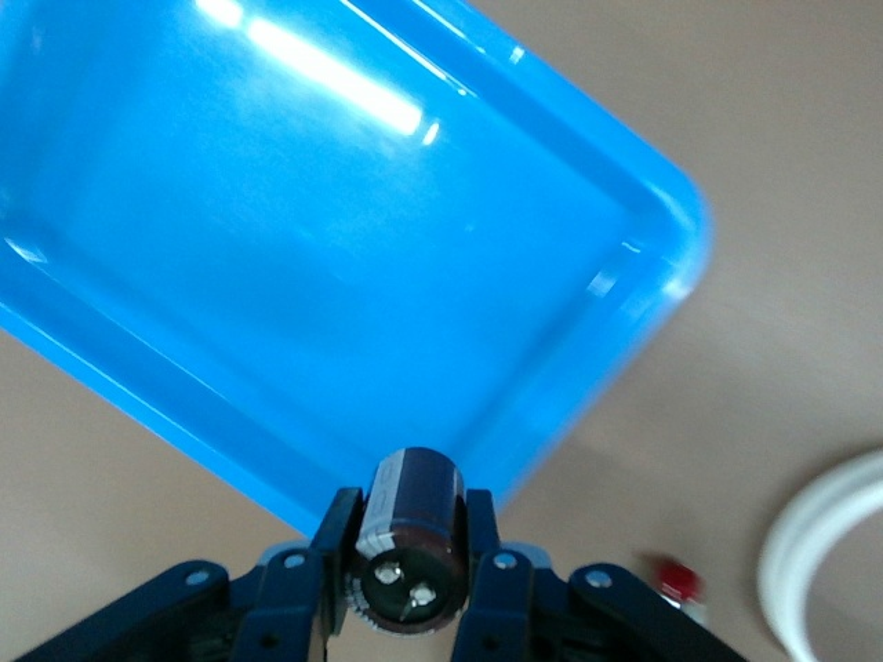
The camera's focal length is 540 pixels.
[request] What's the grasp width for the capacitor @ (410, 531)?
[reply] Roughly 26 millimeters.
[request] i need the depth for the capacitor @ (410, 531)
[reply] It's 123 millimeters away.
